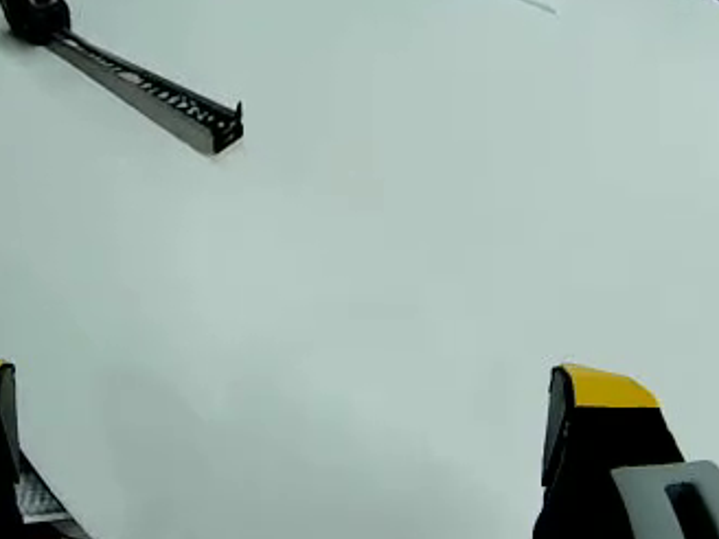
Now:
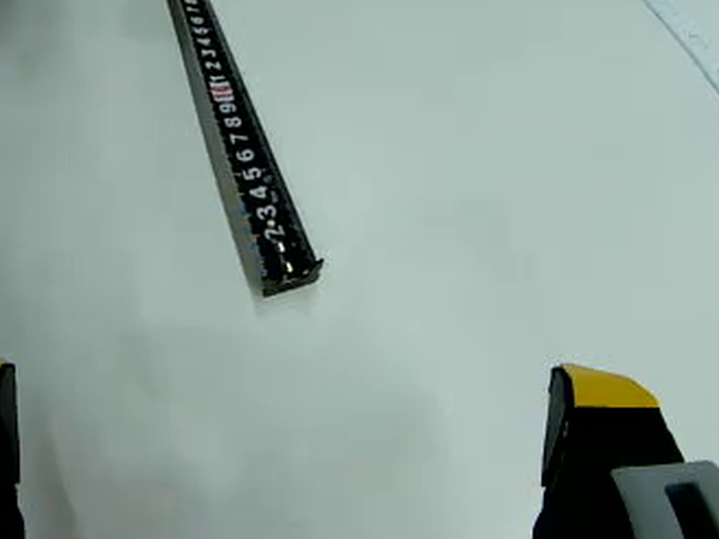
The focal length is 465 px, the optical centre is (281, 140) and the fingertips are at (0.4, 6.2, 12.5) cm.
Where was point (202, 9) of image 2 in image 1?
[107, 58]
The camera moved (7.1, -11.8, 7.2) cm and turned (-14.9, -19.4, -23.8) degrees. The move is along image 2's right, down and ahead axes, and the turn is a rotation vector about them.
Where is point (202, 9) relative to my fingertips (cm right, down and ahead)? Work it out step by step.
Same point in image 1: (107, 58)
Lens distortion: too large to triangulate
Depth ≈ 26.3 cm
Right of the camera ≈ -4.6 cm
Down from the camera ≈ -7.7 cm
Offset = (right, down, depth) − fingertips = (-4.6, -7.7, 26.3) − (0.4, 6.2, 12.5) = (-5.0, -13.9, 13.8) cm
Between the fingers? no
